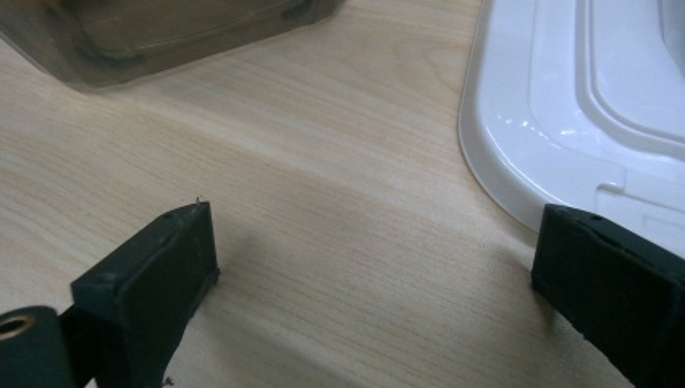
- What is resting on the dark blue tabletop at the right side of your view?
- The tabletop is pale wood, not dark blue; a white plastic lid is there.
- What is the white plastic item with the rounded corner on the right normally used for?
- It looks like a lid, which is normally used to cover a container.
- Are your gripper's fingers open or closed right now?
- They are open, with a wide gap between them.
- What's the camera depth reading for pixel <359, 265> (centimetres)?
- 10.0 centimeters
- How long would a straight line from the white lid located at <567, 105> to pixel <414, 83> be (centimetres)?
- 5.2 centimeters
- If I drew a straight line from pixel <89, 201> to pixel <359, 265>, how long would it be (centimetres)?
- 8.7 centimeters
